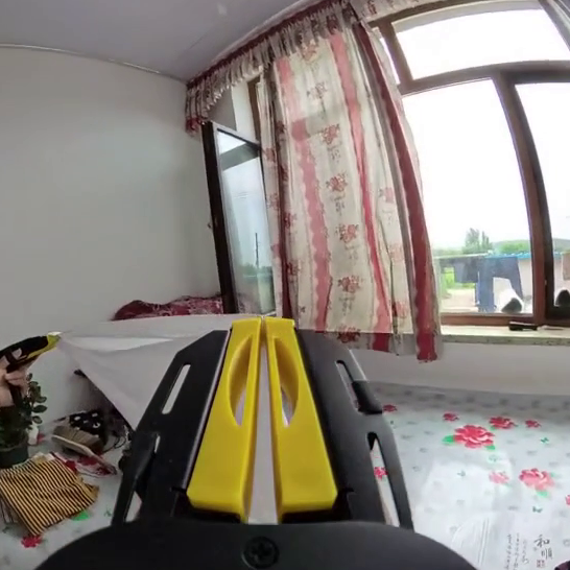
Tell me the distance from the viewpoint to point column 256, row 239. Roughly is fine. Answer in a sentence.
Point column 256, row 239 has a depth from the camera of 193 centimeters.

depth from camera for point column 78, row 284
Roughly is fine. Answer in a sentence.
The camera is separated from point column 78, row 284 by 144 centimeters.

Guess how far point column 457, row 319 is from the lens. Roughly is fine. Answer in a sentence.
From the viewpoint of this photo, point column 457, row 319 is 152 centimeters away.

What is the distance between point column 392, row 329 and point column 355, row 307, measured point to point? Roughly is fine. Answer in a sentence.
The straight-line distance between point column 392, row 329 and point column 355, row 307 is 24 centimeters.

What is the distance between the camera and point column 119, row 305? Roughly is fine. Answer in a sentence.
From the lens, point column 119, row 305 is about 162 centimeters away.

